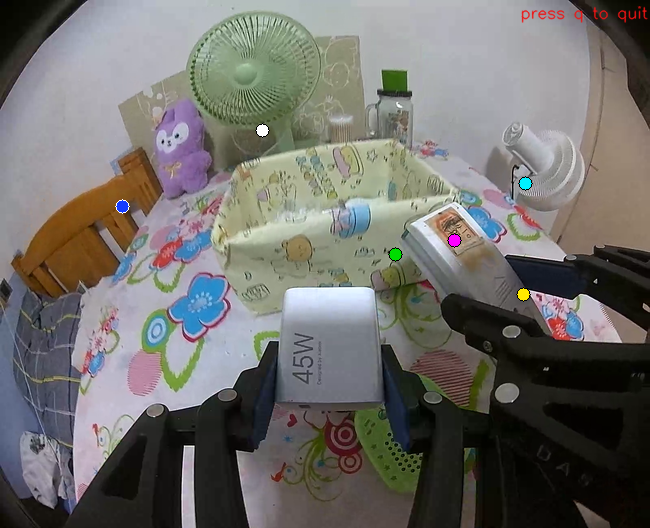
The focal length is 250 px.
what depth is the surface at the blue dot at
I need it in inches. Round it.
20 inches.
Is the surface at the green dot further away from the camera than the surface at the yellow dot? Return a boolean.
True
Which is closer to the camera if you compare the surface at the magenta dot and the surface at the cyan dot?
The surface at the magenta dot.
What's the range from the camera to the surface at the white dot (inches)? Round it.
20 inches.
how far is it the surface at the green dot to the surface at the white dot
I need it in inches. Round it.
20 inches.
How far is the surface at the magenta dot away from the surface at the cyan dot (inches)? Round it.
29 inches.
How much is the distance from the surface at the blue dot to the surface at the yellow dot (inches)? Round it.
33 inches.
